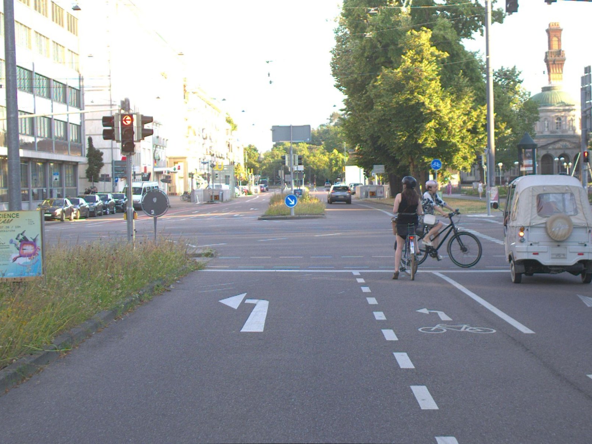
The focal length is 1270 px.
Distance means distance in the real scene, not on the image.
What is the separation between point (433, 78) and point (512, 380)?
222 ft

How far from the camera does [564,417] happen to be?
860cm

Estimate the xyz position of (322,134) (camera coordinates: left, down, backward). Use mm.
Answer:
(-1346, -4496, -65247)

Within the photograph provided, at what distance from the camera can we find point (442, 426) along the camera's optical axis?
8.25 m

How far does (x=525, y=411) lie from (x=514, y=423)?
36 centimetres

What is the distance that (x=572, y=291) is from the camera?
1881cm

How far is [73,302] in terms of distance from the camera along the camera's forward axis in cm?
1340

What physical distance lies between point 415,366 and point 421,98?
2698 inches

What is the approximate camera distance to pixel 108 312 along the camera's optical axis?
1417 centimetres

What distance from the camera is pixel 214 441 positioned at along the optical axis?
7.74 metres

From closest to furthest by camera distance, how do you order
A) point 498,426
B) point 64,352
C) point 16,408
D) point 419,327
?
point 498,426 → point 16,408 → point 64,352 → point 419,327

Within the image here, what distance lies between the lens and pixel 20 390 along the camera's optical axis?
9.43 meters

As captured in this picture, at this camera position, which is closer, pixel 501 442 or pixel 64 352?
pixel 501 442

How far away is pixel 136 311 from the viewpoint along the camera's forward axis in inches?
601

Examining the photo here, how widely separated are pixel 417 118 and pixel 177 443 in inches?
2868

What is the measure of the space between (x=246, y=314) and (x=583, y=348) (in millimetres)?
4484

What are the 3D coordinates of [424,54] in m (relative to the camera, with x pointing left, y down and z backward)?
(-7.95, -10.27, -78.32)

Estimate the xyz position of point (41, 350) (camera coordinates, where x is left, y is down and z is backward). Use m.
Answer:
(2.16, 1.08, -10.73)

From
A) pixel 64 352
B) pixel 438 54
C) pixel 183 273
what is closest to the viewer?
pixel 64 352

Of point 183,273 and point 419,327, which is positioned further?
point 183,273

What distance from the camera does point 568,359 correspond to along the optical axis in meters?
11.5

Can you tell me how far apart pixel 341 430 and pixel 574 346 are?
4.94m
